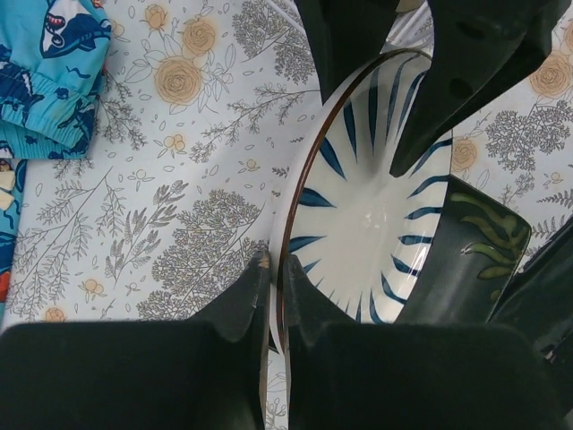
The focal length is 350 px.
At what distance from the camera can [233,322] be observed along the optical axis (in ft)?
0.253

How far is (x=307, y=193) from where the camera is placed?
164 mm

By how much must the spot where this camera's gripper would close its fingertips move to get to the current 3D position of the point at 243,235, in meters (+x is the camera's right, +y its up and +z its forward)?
(-0.030, 0.003, 0.157)

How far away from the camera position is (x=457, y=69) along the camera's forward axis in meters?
0.105

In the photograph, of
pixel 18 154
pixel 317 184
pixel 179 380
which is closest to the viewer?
pixel 179 380

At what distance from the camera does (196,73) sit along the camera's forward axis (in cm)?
29.6

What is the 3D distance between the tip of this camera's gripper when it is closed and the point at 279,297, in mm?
16

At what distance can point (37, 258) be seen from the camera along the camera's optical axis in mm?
301

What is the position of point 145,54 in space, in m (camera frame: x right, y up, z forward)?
(-0.113, 0.138, 0.293)

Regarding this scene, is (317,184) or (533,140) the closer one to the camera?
(317,184)

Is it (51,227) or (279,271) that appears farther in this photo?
(51,227)

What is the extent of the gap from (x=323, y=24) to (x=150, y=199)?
0.217 meters

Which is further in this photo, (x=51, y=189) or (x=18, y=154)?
(x=51, y=189)

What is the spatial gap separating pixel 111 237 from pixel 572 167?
41.6 centimetres

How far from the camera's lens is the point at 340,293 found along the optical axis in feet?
0.729

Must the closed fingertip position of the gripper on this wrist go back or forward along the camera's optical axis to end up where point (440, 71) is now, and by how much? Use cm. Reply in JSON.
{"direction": "back", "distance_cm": 3.7}

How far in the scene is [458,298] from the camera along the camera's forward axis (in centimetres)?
30.0

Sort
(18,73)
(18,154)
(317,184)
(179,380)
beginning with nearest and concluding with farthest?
(179,380), (317,184), (18,73), (18,154)

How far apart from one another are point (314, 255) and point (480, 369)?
157 mm

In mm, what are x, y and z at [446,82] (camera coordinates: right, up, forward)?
(55, 45, 115)

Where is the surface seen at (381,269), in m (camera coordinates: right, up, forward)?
(0.075, -0.038, 0.259)

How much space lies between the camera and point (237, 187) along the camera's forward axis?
0.303 meters

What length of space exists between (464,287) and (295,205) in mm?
231

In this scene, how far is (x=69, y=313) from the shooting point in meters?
0.305

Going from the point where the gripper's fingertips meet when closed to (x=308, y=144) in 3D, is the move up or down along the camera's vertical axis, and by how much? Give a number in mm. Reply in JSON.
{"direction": "up", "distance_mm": 47}

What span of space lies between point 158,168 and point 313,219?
0.583 ft

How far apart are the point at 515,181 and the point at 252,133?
239 mm
